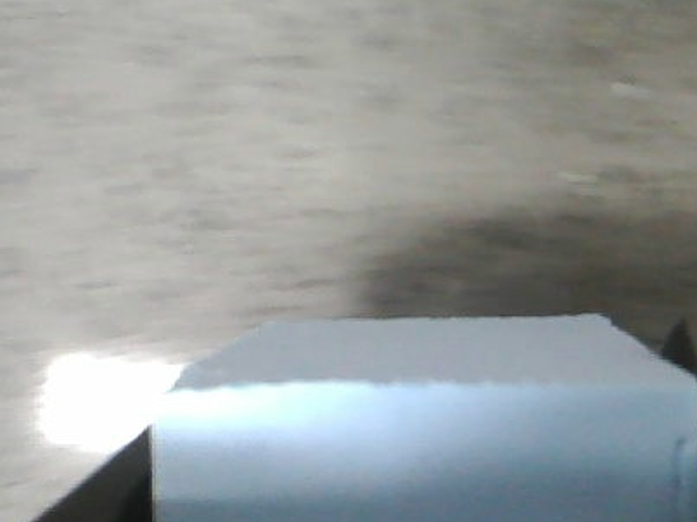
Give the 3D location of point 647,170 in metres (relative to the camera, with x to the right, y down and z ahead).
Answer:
(0.061, -0.019, 0.170)

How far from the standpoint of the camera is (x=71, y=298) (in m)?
0.19

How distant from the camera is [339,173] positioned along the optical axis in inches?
7.05

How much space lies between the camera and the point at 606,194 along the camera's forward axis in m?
0.17

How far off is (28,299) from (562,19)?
127 millimetres

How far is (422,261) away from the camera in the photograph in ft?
0.58

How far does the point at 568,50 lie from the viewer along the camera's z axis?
0.17m

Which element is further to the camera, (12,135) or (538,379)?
(12,135)

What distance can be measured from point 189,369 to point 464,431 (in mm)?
34

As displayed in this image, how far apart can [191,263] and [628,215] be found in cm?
9.2

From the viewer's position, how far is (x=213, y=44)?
0.596 feet

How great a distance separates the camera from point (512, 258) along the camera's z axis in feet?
0.57

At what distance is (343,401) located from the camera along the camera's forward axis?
0.09m

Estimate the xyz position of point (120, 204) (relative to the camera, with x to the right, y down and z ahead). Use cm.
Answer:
(-4.8, -1.2, 18.6)

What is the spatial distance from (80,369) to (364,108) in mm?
82

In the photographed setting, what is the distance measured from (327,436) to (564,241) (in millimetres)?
95

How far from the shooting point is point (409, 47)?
0.18 meters

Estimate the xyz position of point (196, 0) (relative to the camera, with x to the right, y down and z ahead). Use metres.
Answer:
(-0.032, -0.055, 0.182)

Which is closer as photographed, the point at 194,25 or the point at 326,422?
the point at 326,422

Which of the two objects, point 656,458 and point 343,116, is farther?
point 343,116

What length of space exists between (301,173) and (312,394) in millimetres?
92
